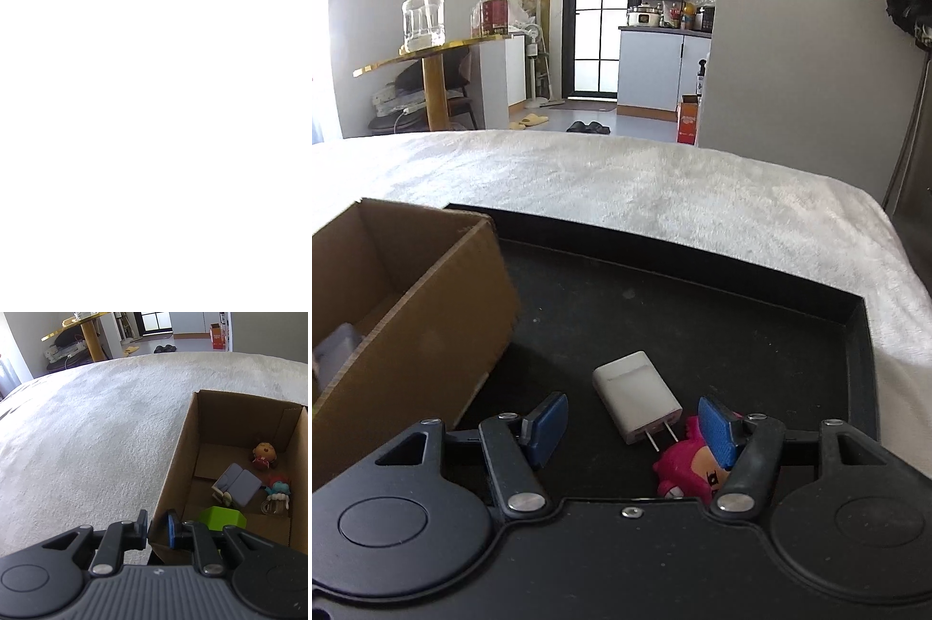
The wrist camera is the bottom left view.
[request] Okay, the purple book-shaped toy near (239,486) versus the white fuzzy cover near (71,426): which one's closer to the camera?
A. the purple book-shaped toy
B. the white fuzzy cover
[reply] A
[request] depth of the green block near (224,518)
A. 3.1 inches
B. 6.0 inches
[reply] B
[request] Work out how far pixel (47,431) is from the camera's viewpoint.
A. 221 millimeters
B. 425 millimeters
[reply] B
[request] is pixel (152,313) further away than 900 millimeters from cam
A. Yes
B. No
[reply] A
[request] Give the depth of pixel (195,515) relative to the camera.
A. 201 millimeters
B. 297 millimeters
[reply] A
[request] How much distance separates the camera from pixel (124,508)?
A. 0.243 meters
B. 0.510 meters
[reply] A
